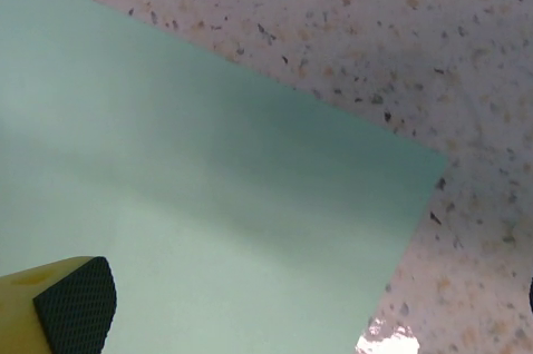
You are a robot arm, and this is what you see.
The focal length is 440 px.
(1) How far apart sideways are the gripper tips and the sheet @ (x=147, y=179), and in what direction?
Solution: My estimate is 0.054 m left.
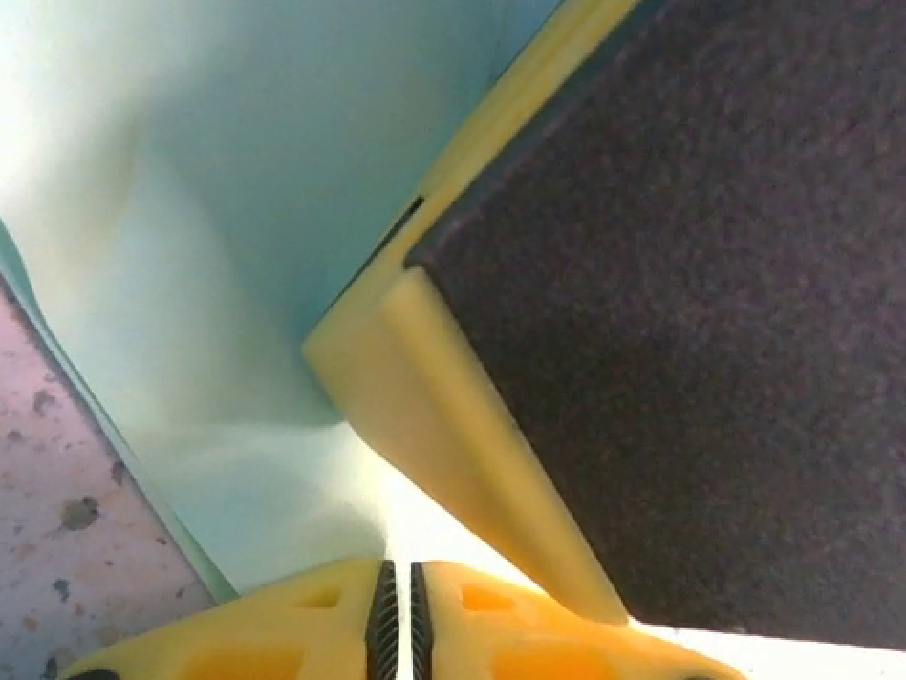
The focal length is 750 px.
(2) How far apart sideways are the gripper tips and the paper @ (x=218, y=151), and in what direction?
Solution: My estimate is 0.020 m left.
